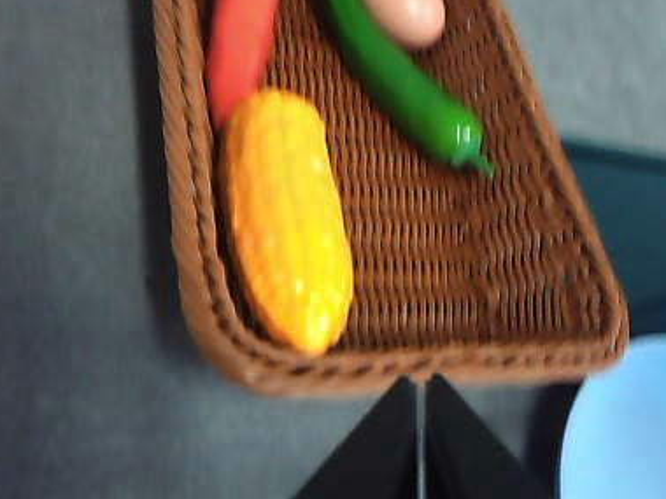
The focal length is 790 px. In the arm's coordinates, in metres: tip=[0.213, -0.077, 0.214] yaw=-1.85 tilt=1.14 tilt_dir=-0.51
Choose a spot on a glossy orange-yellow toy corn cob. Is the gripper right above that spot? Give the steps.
Glossy orange-yellow toy corn cob: at (286, 217)
Spot straight below the gripper: below the image
Offset right in the image ~ 0.002 m
Offset up in the image ~ 0.131 m
Image right, in the arm's axes = (cos(yaw), sin(yaw)) = (cos(-1.85), sin(-1.85)) = (-0.276, -0.961)
Image up, in the arm's axes = (-sin(yaw), cos(yaw)) = (0.961, -0.276)
Move = offset right * image right + offset up * image up = 0.002 * (-0.276, -0.961) + 0.131 * (0.961, -0.276) = (0.125, -0.038) m
Goal = tip + move = (0.213, -0.077) + (0.125, -0.038) = (0.338, -0.115) m
Distance to move = sqrt(0.125**2 + (-0.038)**2) = 0.131 m
Lined up (within 0.02 m)? 0.131 >= 0.02, so no
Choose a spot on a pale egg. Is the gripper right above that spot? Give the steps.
Pale egg: at (400, 0)
Spot straight below the gripper: below the image
Offset right in the image ~ 0.052 m
Offset up in the image ~ 0.321 m
Image right, in the arm's axes = (cos(yaw), sin(yaw)) = (cos(-1.85), sin(-1.85)) = (-0.276, -0.961)
Image up, in the arm's axes = (-sin(yaw), cos(yaw)) = (0.961, -0.276)
Move = offset right * image right + offset up * image up = 0.052 * (-0.276, -0.961) + 0.321 * (0.961, -0.276) = (0.294, -0.139) m
Goal = tip + move = (0.213, -0.077) + (0.294, -0.139) = (0.507, -0.216) m
Distance to move = sqrt(0.294**2 + (-0.139)**2) = 0.325 m
Lined up (within 0.02 m)? 0.325 >= 0.02, so no
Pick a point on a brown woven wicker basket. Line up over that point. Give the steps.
Brown woven wicker basket: at (551, 245)
Spot straight below the gripper: below the image
Offset right in the image ~ 0.140 m
Offset up in the image ~ 0.185 m
Image right, in the arm's axes = (cos(yaw), sin(yaw)) = (cos(-1.85), sin(-1.85)) = (-0.276, -0.961)
Image up, in the arm's axes = (-sin(yaw), cos(yaw)) = (0.961, -0.276)
Move = offset right * image right + offset up * image up = 0.140 * (-0.276, -0.961) + 0.185 * (0.961, -0.276) = (0.139, -0.186) m
Goal = tip + move = (0.213, -0.077) + (0.139, -0.186) = (0.352, -0.263) m
Distance to move = sqrt(0.139**2 + (-0.186)**2) = 0.232 m
Lined up before moving (within 0.02 m)? 0.232 >= 0.02, so no
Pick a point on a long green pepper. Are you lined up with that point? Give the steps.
Long green pepper: at (386, 63)
Spot straight below the gripper: below the image
Offset right in the image ~ 0.049 m
Offset up in the image ~ 0.277 m
Image right, in the arm's axes = (cos(yaw), sin(yaw)) = (cos(-1.85), sin(-1.85)) = (-0.276, -0.961)
Image up, in the arm's axes = (-sin(yaw), cos(yaw)) = (0.961, -0.276)
Move = offset right * image right + offset up * image up = 0.049 * (-0.276, -0.961) + 0.277 * (0.961, -0.276) = (0.253, -0.124) m
Goal = tip + move = (0.213, -0.077) + (0.253, -0.124) = (0.466, -0.201) m
Distance to move = sqrt(0.253**2 + (-0.124)**2) = 0.282 m
Lined up (within 0.02 m)? 0.282 >= 0.02, so no
